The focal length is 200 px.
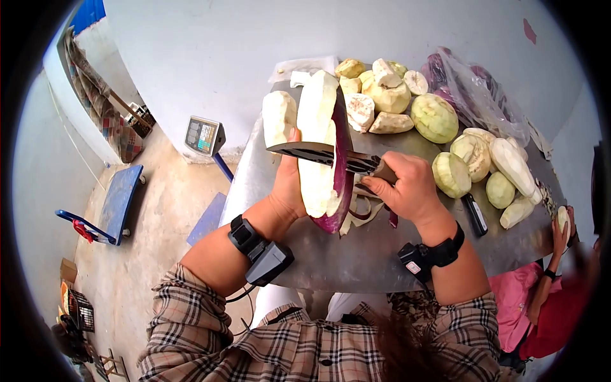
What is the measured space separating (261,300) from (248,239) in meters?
0.464

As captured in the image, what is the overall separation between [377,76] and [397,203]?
0.343m

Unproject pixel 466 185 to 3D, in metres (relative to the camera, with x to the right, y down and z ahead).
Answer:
(0.321, -0.010, 0.303)

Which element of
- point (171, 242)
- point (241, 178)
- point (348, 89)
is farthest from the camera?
point (171, 242)

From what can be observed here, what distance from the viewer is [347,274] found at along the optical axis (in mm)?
286

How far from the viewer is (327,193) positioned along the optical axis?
230 millimetres

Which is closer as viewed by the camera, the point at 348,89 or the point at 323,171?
the point at 323,171

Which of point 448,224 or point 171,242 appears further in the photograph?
point 171,242

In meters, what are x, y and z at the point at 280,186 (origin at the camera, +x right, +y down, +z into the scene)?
(-0.038, -0.005, 0.253)

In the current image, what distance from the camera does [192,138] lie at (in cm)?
74.2

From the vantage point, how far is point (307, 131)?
23.3 centimetres

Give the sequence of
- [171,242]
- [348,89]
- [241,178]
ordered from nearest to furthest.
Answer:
1. [241,178]
2. [348,89]
3. [171,242]

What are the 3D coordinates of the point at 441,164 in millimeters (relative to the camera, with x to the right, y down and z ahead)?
(266, -53, 323)

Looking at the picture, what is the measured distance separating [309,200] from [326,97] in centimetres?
13.4

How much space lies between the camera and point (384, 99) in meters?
0.403

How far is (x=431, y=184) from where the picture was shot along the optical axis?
0.745ft

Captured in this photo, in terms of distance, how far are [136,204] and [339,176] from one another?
1.992 metres

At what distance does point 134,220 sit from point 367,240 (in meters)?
1.939

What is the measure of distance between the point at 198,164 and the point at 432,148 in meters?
1.623

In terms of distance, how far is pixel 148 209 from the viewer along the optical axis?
124.9cm

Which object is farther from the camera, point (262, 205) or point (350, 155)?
point (262, 205)

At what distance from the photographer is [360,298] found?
51.2cm

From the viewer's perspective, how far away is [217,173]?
1347 mm
